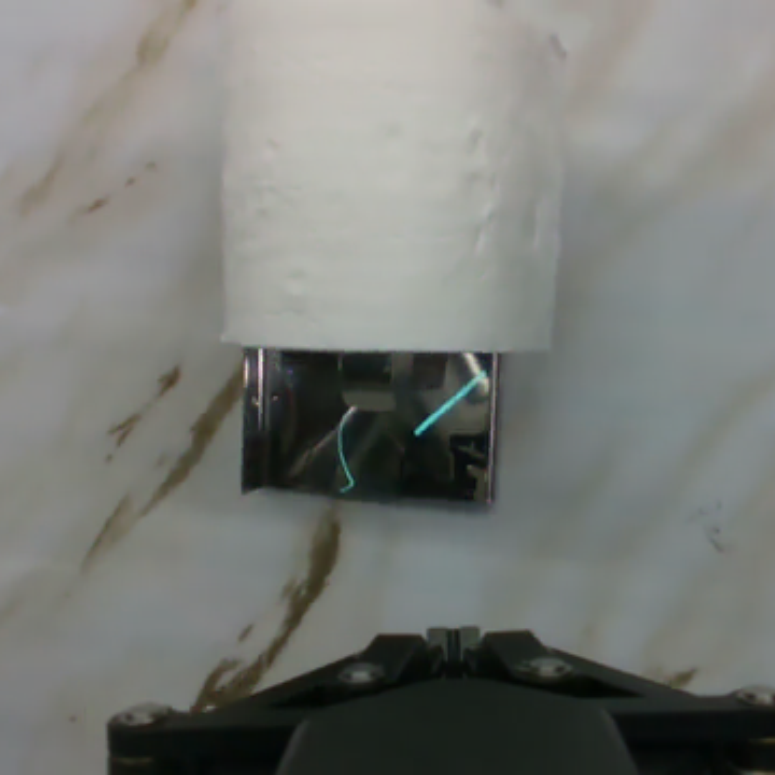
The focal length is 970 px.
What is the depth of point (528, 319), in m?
0.32
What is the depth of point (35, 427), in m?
0.40
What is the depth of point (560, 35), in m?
0.39
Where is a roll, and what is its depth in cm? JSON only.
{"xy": [390, 181], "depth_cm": 28.1}
